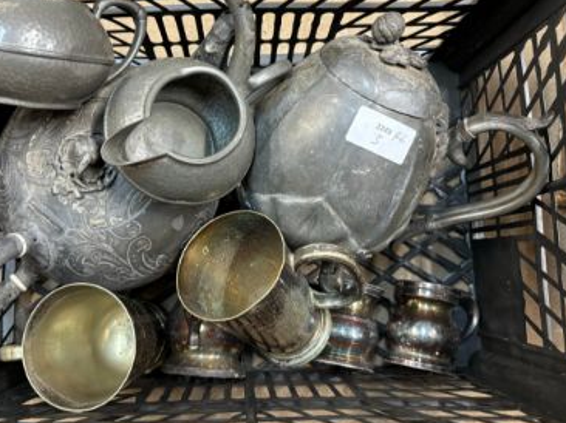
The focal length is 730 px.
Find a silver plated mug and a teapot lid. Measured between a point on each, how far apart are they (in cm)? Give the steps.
Silver plated mug: pixel (254, 289), depth ~ 51.8 cm
Teapot lid: pixel (384, 68), depth ~ 44.5 cm
Gap across the image ~ 16.3 cm
Depth gap = 51.8 - 44.5 = 7.3 cm
Distance = sqrt(gap across the image**2 + depth gap**2) = sqrt(16.3**2 + 7.3**2) = 17.9 cm
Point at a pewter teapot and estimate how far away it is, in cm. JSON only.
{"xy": [71, 209], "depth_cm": 44.8}
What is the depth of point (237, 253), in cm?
52.9
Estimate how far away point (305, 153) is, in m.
0.458
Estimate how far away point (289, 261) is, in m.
0.463
